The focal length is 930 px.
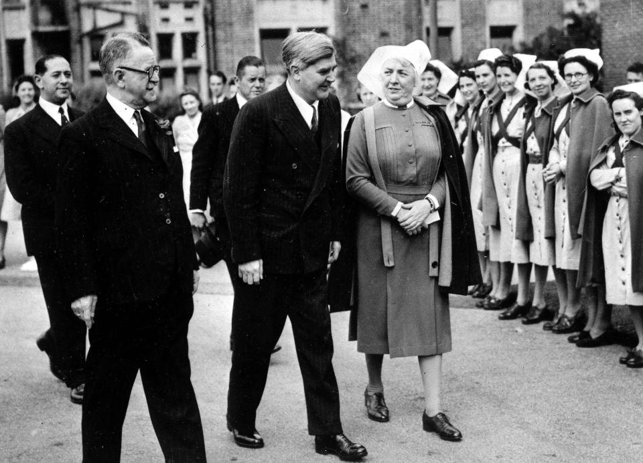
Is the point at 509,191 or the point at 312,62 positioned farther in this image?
the point at 509,191

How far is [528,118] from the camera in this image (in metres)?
7.77

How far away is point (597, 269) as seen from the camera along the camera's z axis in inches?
264

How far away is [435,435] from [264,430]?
948 mm

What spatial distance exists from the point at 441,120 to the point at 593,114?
2177 millimetres

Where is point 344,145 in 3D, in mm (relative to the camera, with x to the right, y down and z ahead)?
(134, -499, 5391)

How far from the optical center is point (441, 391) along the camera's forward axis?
232 inches

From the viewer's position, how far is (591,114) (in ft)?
22.9

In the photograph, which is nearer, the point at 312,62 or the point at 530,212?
the point at 312,62

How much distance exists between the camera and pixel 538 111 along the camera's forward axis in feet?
24.9

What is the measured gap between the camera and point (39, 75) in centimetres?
593

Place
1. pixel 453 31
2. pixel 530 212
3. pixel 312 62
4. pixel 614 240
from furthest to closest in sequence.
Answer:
pixel 453 31 > pixel 530 212 > pixel 614 240 > pixel 312 62

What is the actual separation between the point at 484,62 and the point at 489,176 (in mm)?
1016

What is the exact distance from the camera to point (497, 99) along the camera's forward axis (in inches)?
320

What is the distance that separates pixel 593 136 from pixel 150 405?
419 centimetres

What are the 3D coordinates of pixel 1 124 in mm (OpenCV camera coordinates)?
(-3801, -1267, 11023)

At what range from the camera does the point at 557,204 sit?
24.4ft

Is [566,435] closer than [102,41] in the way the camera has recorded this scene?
Yes

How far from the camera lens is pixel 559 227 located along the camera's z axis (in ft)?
24.5

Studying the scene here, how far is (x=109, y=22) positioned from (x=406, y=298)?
23907 millimetres

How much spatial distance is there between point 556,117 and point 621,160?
104 centimetres

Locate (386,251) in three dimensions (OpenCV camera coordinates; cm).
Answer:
(37, 11, 523)

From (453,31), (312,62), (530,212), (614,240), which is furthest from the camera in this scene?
(453,31)
